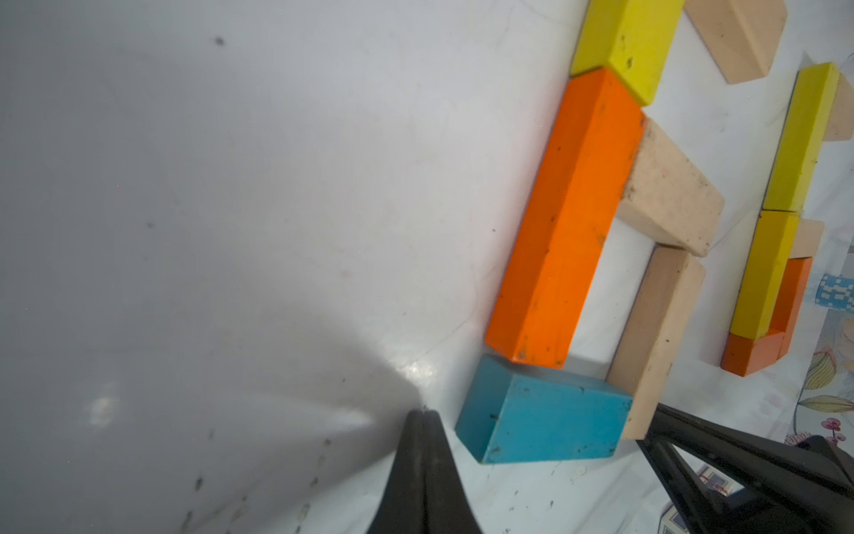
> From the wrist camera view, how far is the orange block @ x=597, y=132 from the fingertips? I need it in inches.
4.0 in
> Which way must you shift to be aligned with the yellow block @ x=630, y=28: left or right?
Right
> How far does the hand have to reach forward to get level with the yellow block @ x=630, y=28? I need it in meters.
0.046 m
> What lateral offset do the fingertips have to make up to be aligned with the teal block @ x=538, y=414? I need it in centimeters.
Right 3.9 cm
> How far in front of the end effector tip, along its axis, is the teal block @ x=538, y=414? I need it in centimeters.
0.7 cm
